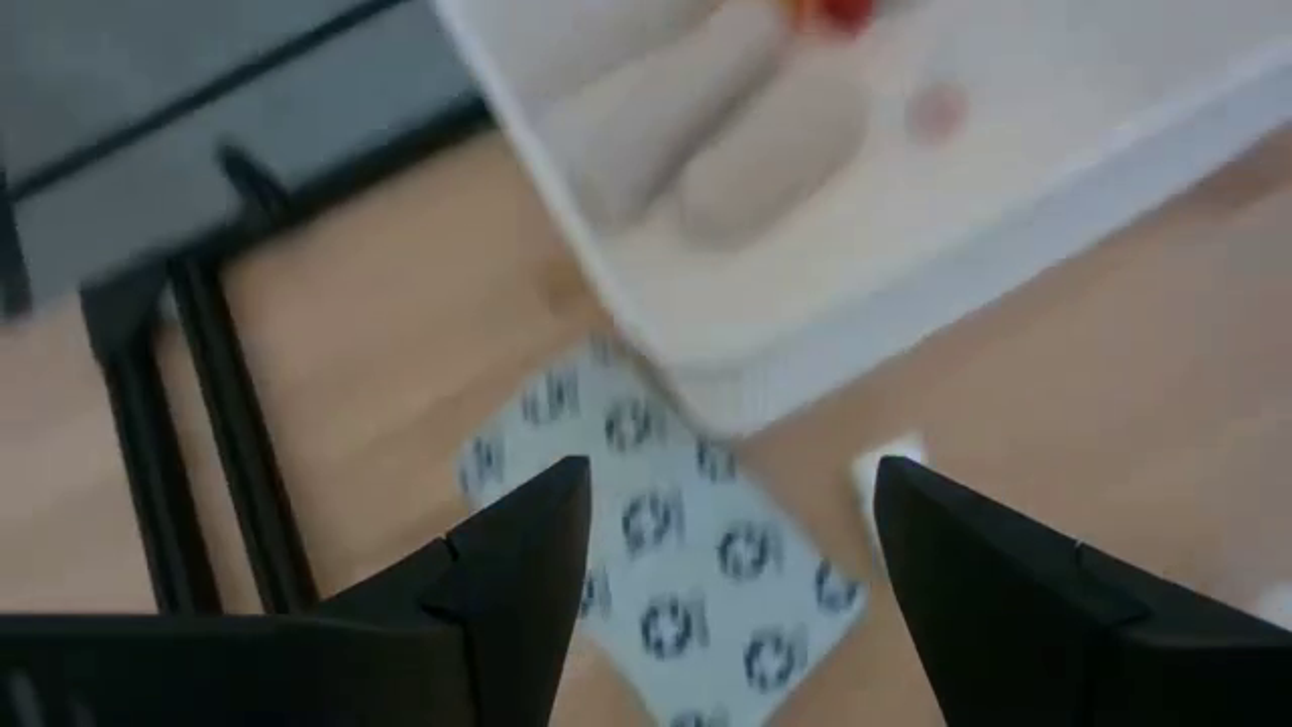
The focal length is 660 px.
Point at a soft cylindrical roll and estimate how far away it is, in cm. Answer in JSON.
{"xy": [782, 148], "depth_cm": 38.0}
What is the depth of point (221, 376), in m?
0.40
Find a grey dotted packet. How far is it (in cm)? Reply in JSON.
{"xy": [719, 606], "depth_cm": 30.6}
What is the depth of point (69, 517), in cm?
38.7
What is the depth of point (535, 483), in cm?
9.2
